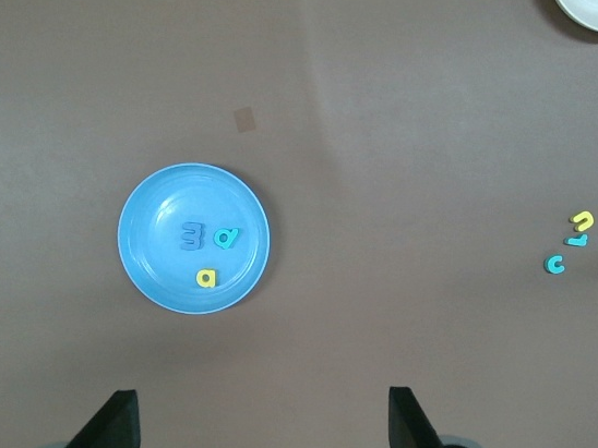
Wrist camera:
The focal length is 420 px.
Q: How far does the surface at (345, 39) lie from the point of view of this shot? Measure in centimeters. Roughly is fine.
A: About 55 cm
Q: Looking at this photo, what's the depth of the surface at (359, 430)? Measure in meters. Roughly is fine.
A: About 0.60 m
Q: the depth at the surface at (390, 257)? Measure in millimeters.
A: About 577 mm
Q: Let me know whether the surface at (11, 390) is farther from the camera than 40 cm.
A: Yep
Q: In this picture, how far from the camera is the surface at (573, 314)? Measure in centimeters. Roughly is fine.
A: About 59 cm
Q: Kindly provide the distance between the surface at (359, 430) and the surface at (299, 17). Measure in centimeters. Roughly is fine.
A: About 57 cm
